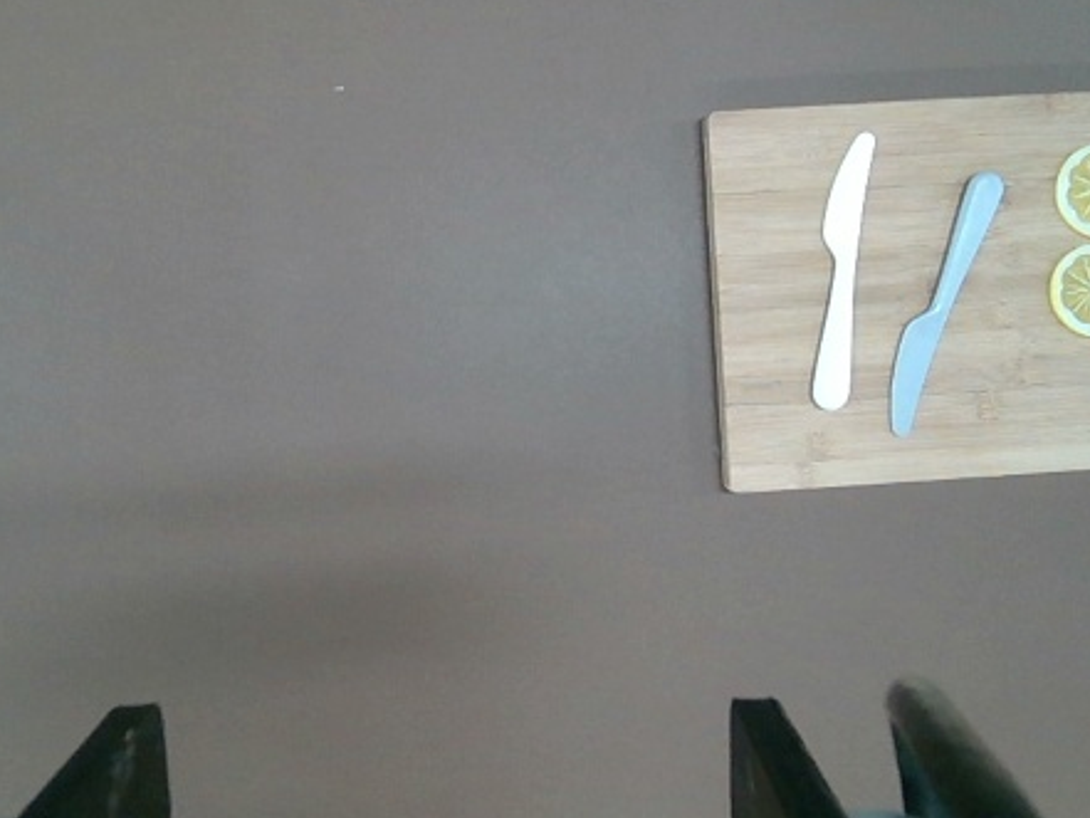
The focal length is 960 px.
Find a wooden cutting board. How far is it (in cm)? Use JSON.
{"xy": [1024, 399], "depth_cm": 59.8}
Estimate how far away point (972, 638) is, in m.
0.609
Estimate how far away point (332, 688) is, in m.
0.602
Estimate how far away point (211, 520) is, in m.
0.601
